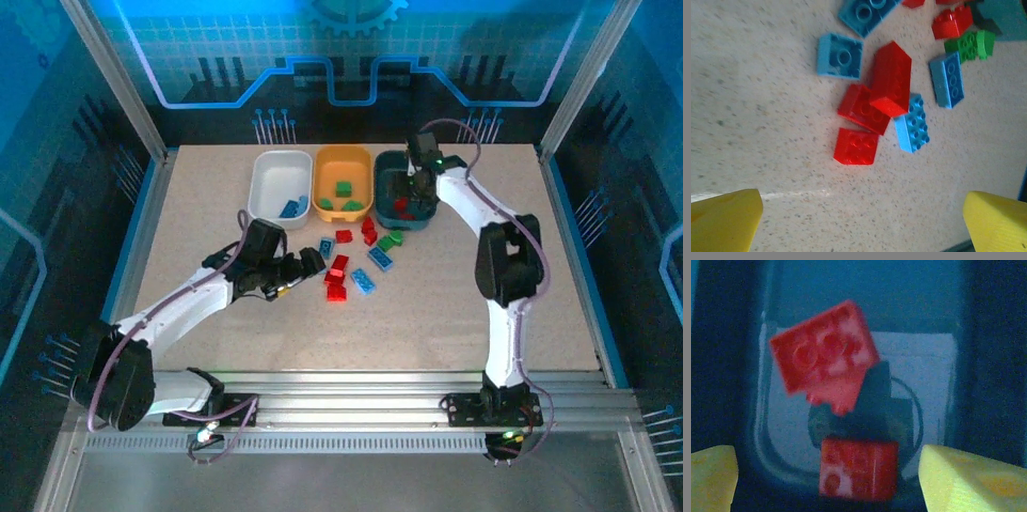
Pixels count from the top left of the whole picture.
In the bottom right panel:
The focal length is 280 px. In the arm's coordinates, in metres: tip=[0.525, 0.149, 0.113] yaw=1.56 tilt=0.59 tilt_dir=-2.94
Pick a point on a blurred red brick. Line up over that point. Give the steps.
Blurred red brick: at (823, 355)
Where the gripper would land: (846, 424)
Gap right in the image ≈ -0.010 m
Gap up in the image ≈ 0.042 m
Image right, in the arm's axes = (cos(yaw), sin(yaw)) = (cos(1.56), sin(1.56)) = (0.011, 1.000)
Image up, in the arm's axes = (-sin(yaw), cos(yaw)) = (-1.000, 0.011)
Move = gap right * image right + gap up * image up = -0.010 * (0.011, 1.000) + 0.042 * (-1.000, 0.011) = (-0.042, -0.010) m
New position = tip + move = (0.525, 0.149) + (-0.042, -0.010) = (0.483, 0.139) m
Length of the move = sqrt((-0.042)^2 + (-0.010)^2) = 0.043 m
Lined up already (within 0.02 m)? 0.043 >= 0.02, so no
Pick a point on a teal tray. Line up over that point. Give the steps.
Teal tray: at (994, 266)
Where the gripper would land: (846, 424)
Gap right in the image ≈ 0.083 m
Gap up in the image ≈ 0.088 m
Image right, in the arm's axes = (cos(yaw), sin(yaw)) = (cos(1.56), sin(1.56)) = (0.011, 1.000)
Image up, in the arm's axes = (-sin(yaw), cos(yaw)) = (-1.000, 0.011)
Move = gap right * image right + gap up * image up = 0.083 * (0.011, 1.000) + 0.088 * (-1.000, 0.011) = (-0.087, 0.084) m
New position = tip + move = (0.525, 0.149) + (-0.087, 0.084) = (0.438, 0.233) m
Length of the move = sqrt((-0.087)^2 + 0.084^2) = 0.121 m
Lined up already (within 0.02 m)? 0.121 >= 0.02, so no
